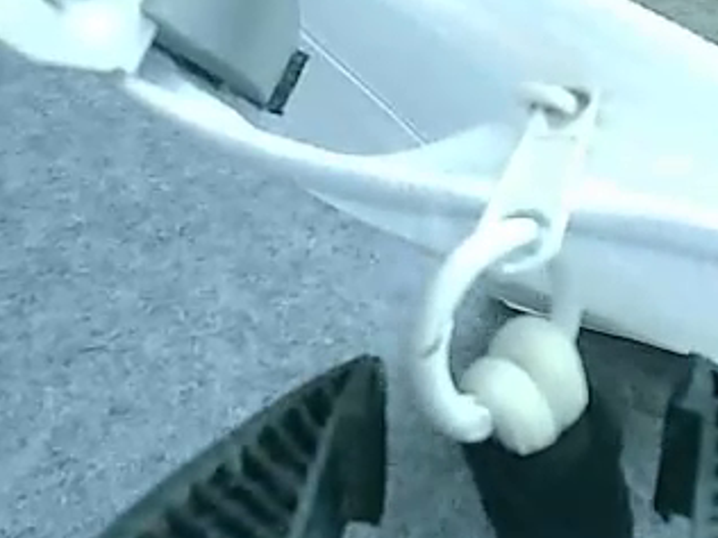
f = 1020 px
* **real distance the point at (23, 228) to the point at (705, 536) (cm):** 34
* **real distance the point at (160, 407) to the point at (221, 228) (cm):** 8
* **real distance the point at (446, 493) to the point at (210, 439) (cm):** 7
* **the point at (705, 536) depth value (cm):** 9
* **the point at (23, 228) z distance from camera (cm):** 39
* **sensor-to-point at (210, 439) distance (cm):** 30
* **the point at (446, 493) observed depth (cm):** 27
